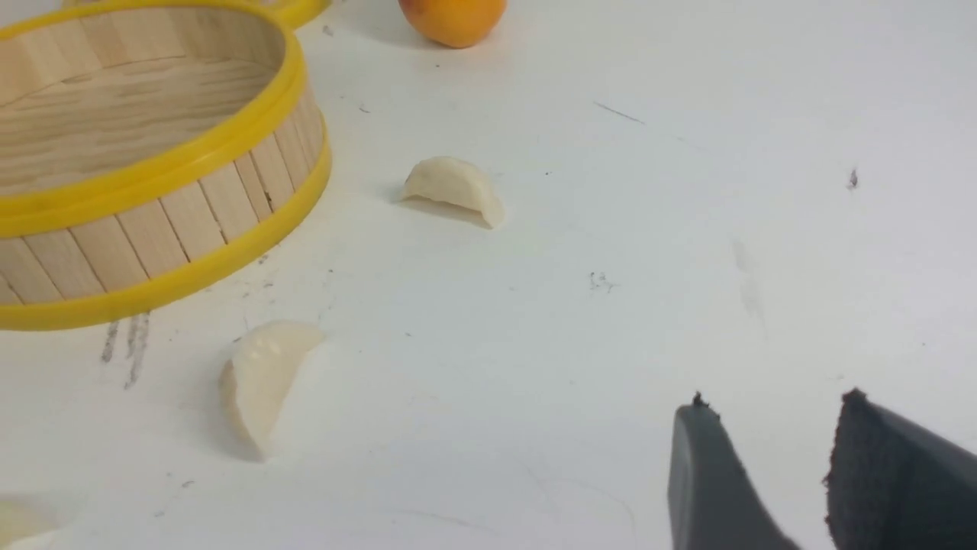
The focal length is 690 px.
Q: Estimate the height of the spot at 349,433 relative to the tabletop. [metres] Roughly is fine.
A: 0.00 m.
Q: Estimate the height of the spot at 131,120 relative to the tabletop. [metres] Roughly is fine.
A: 0.03 m.
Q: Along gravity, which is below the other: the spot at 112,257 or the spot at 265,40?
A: The spot at 112,257.
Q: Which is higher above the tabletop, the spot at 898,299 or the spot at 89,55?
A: The spot at 89,55.
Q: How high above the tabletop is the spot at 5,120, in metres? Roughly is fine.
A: 0.03 m.
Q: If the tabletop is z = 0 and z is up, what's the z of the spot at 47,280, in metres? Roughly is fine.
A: 0.03 m.
